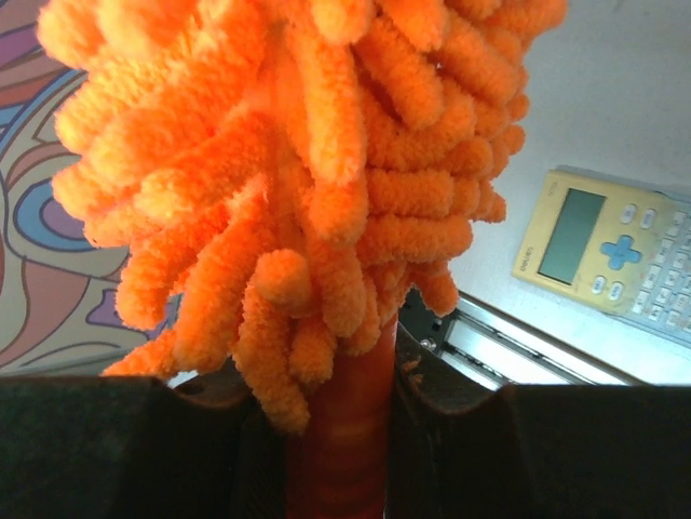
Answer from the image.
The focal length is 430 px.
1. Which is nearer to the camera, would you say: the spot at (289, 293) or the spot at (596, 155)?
Looks like the spot at (289, 293).
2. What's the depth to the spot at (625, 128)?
The spot at (625, 128) sits about 266 mm away.
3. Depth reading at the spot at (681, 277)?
Close to 241 mm.
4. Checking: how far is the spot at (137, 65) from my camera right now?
I'd estimate 61 mm.
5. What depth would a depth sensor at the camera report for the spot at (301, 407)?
That's 74 mm.
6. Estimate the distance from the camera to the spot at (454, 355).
Depth: 353 mm.
